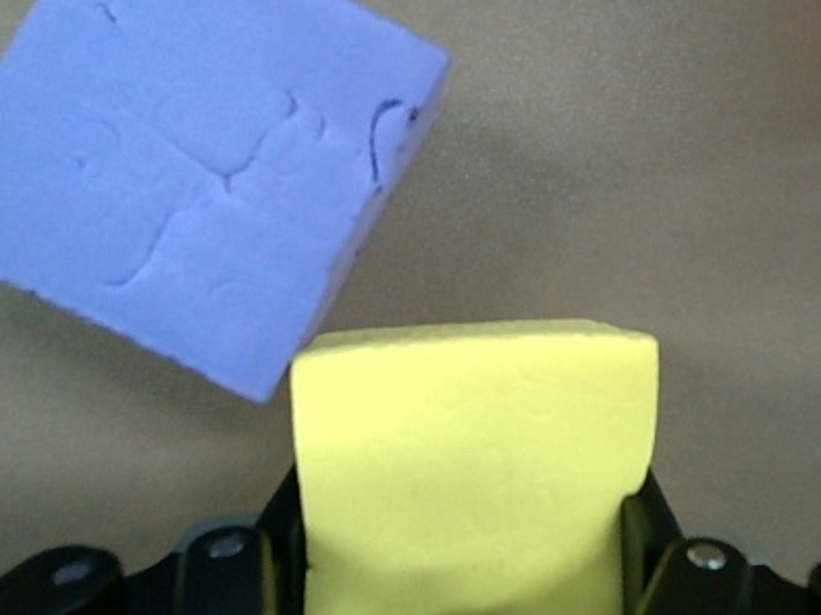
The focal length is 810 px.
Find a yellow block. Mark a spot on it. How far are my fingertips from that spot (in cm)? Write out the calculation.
Where the fingertips would meet: at (477, 505), depth ~ 16.4 cm
Yellow block: at (468, 456), depth ~ 12.2 cm
Forward = object depth - fingertip depth = 12.2 - 16.4 = -4.2 cm
Right of the fingertips ~ 0.1 cm
Down from the fingertips ~ -2.4 cm
Total distance = sqrt(forward**2 + right**2 + down**2) = sqrt((-4.2)**2 + 0.1**2 + (-2.4)**2) = 4.8 cm
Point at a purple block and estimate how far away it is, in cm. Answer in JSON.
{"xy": [177, 158], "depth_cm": 11.9}
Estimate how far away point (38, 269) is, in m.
0.114
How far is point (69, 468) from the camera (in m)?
0.166
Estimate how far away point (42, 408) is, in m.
0.166
